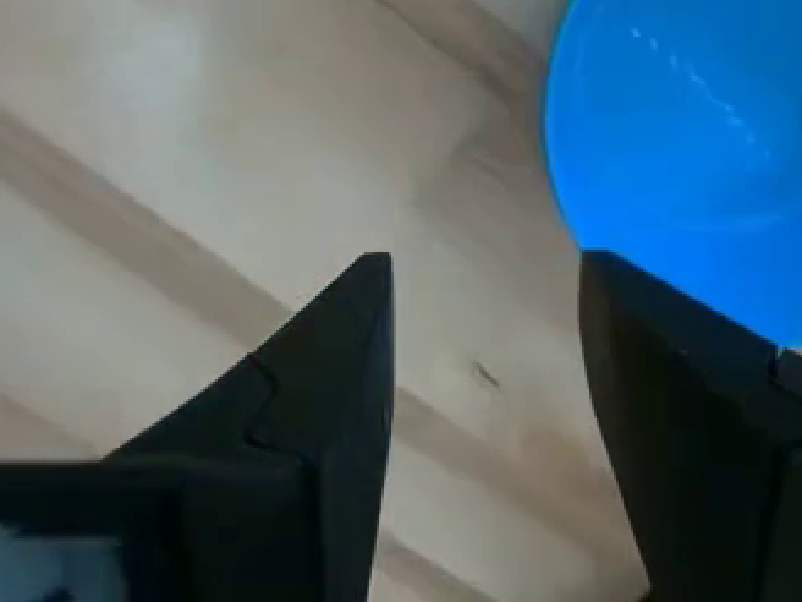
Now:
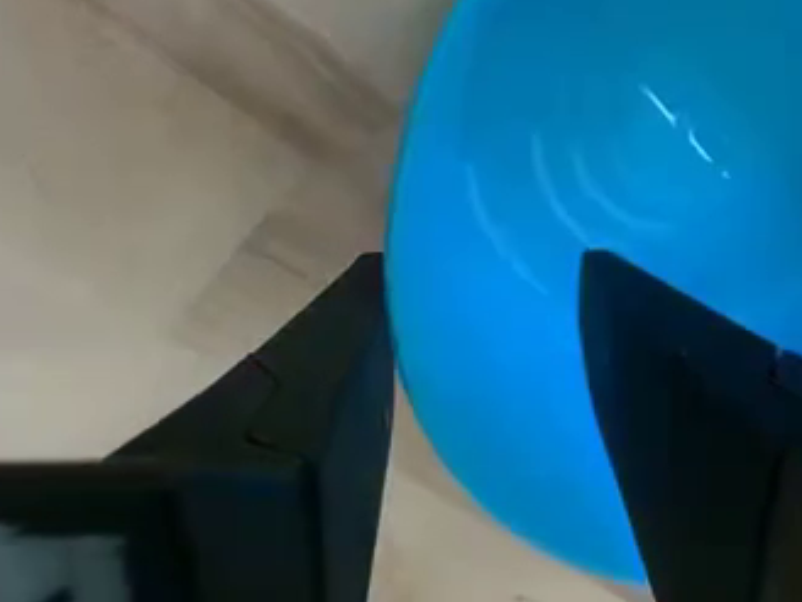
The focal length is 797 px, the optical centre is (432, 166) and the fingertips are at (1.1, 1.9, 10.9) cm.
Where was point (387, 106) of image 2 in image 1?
[539, 61]
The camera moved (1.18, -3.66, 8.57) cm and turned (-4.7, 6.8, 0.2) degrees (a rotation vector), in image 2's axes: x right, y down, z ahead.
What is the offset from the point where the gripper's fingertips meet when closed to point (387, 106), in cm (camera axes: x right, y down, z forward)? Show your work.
In image 1: (539, 61)
Lens distortion: small
Corrected for the turn = (539, 61) rotated by (4.7, -6.8, -0.2) degrees = (444, -5)
Shift in y = -5 - 106 = -111 px
Pixels from centre = -5 - 166 = -171 px
Depth = (focal length · move down - pixels from centre · move ahead) / shift = (797 · (-3.66) - (-171) · 8.57) / (-111) = (-2917.02 - (-1465.47)) / (-111) = -1451.55 / (-111) = 13.1 cm
Right of the camera = (x - centre x) · depth / focal length = (387 - 432) · 13.1 / 797 = -0.7 cm
Down from the camera = (y - centre y) · depth / focal length = (106 - 166) · 13.1 / 797 = -1.0 cm
From the fingertips = (right, down, depth) - fingertips = (-0.7, -1.0, 13.1) - (1.1, 1.9, 10.9) = (-1.8, -2.9, 2.2) cm
Between the fingers? no
